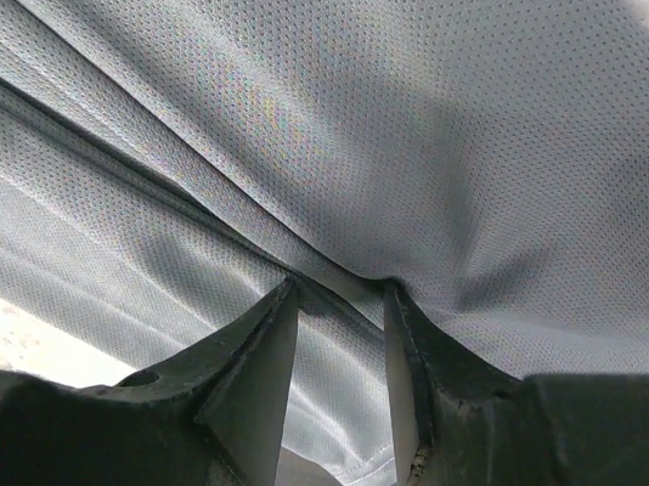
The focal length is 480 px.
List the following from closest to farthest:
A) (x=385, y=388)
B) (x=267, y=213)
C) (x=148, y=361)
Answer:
(x=267, y=213), (x=385, y=388), (x=148, y=361)

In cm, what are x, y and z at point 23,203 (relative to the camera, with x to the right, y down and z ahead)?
(-9.6, -1.3, 15.7)

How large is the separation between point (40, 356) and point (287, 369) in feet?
0.565

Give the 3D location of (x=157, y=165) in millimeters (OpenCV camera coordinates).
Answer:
(-46, -21, 135)

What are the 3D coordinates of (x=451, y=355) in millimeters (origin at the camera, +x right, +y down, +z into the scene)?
(24, 21, 88)

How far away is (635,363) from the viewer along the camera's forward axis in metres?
0.150

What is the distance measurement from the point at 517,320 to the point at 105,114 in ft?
0.433

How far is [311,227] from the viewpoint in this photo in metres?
0.137

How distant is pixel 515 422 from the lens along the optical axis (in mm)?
38

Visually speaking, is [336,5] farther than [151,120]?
No

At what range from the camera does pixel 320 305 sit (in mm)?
159

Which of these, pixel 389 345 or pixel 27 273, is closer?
pixel 389 345

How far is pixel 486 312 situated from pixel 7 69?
0.149 m

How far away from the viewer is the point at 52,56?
119 millimetres

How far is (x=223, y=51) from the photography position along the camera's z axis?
109mm

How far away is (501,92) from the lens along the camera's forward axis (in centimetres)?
10.0

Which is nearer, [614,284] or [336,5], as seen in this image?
[336,5]

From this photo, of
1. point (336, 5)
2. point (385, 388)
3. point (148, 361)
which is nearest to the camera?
point (336, 5)

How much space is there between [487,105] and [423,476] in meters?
0.076

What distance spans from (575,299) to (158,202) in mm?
125

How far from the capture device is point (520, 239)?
0.123 metres

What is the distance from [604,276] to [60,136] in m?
0.155

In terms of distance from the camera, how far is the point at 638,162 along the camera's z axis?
0.334 feet
